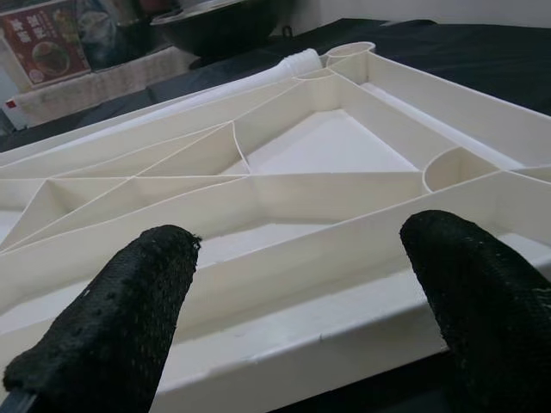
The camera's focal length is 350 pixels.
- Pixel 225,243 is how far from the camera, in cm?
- Maybe 20.5 cm.
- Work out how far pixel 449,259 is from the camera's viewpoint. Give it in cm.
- 8.0 cm or so.
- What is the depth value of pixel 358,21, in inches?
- Roughly 27.9 in.
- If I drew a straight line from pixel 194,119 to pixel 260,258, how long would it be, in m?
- ~0.238 m
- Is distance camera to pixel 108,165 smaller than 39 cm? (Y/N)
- Y.
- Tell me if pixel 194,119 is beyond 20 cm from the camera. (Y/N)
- Y.
